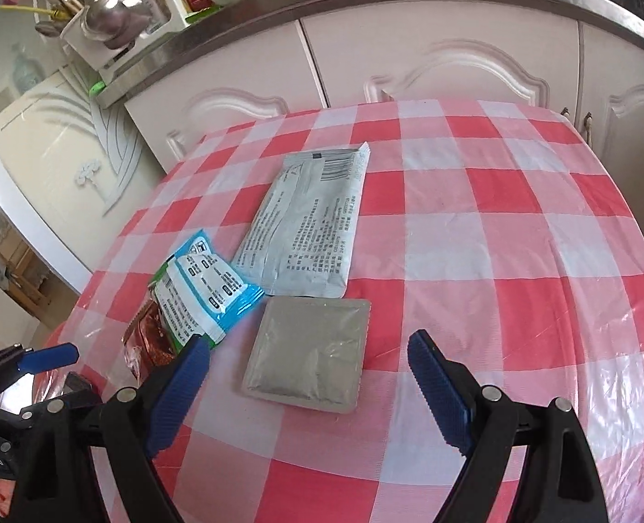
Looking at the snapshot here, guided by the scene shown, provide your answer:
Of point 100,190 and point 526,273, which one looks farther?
point 100,190

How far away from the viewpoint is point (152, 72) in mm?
337

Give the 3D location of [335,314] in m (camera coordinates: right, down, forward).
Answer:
(0.008, 0.029, 0.153)

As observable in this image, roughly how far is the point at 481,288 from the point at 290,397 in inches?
4.81

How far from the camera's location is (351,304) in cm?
15.4

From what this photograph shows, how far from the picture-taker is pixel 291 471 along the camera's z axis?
111mm

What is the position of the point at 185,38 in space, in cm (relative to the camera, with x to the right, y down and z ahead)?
(-19.9, -33.5, 28.6)

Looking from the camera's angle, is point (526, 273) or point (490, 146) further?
point (490, 146)

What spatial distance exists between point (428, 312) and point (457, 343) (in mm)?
24

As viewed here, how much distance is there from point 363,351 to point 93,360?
251 mm

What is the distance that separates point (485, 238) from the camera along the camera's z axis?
0.165 m

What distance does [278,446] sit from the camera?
12.2 centimetres

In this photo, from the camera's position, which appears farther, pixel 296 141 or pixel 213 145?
pixel 213 145

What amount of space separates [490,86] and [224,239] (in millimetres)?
399

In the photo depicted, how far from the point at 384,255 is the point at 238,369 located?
4.58 inches

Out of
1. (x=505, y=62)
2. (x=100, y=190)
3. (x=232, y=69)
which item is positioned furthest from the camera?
(x=100, y=190)

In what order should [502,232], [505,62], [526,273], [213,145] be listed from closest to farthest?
[526,273] < [502,232] < [505,62] < [213,145]

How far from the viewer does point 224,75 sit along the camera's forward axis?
0.358m

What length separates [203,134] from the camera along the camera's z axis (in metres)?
0.456

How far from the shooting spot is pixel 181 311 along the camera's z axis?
17.4 centimetres

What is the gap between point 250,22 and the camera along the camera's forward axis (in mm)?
267

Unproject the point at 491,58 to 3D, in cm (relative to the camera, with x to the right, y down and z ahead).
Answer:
(23.3, -27.1, 25.4)

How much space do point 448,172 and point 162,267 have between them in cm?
26.7
